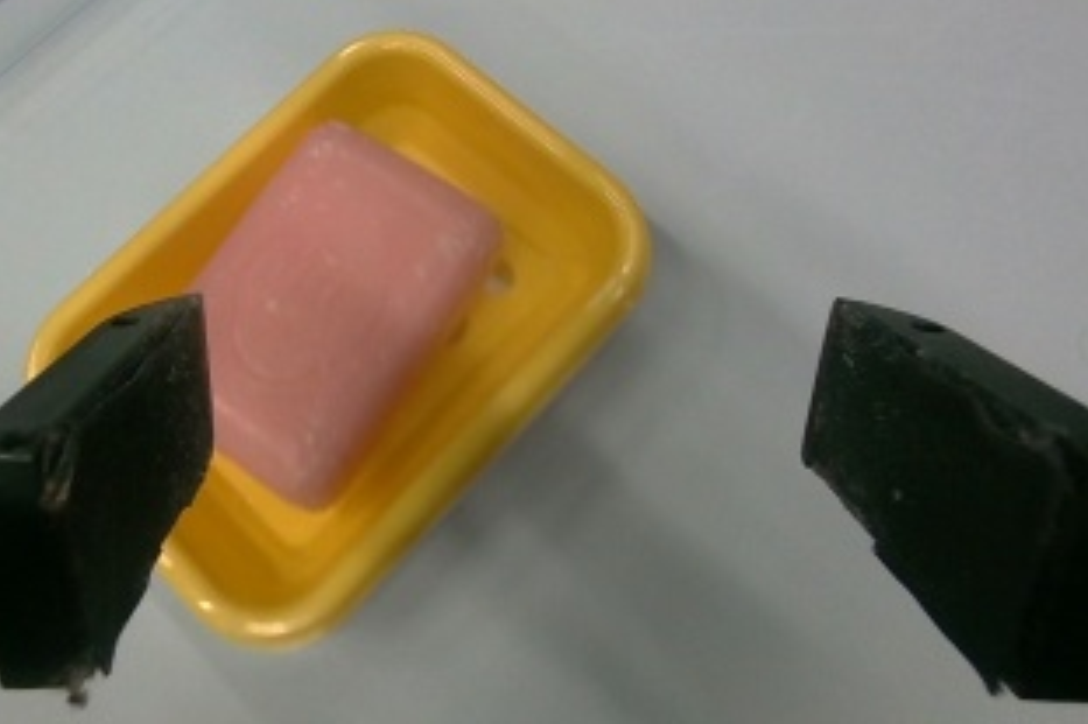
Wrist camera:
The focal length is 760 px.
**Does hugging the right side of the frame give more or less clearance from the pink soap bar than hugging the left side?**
more

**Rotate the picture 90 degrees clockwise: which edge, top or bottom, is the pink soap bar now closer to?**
top

